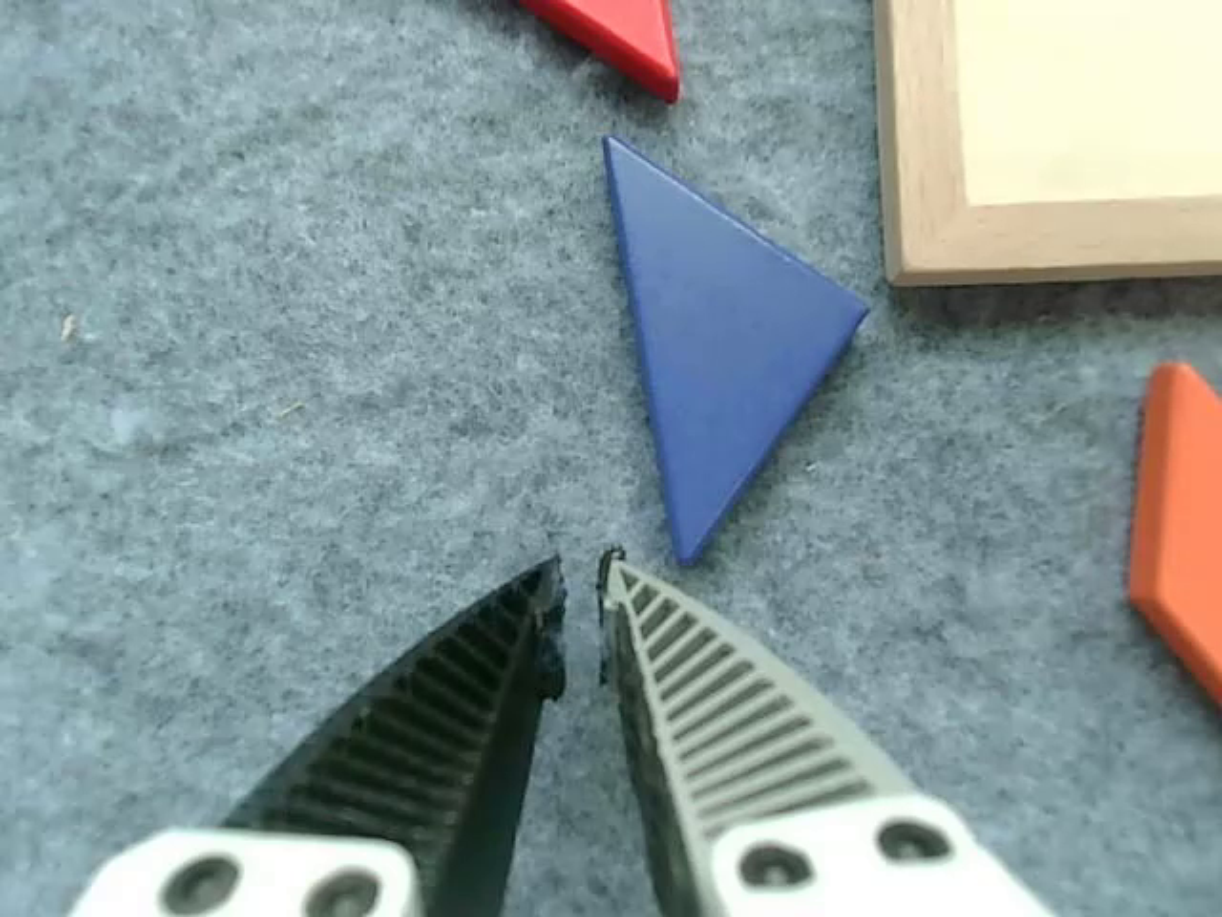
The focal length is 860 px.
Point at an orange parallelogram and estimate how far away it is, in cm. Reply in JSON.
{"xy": [1180, 516], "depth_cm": 12.1}
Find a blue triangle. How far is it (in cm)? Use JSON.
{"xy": [716, 363], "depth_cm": 12.6}
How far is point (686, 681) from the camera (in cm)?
9.8
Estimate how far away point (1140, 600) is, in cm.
12.5
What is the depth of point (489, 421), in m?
0.136
